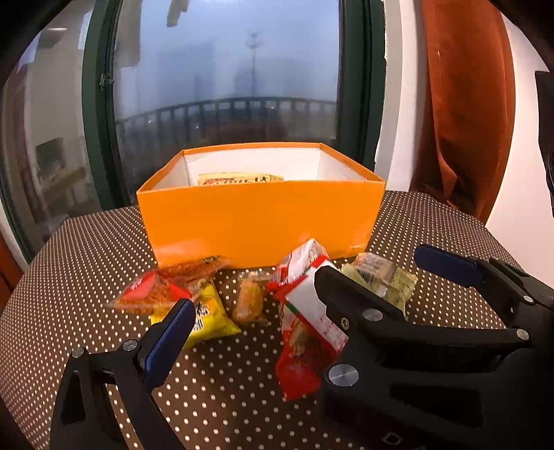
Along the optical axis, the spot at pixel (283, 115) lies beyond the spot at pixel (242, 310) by 37.5 centimeters.
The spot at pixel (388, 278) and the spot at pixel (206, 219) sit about 21.2 centimeters from each other.
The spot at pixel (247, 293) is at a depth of 22.4 centimeters.
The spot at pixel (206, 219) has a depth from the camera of 22.7 centimeters.
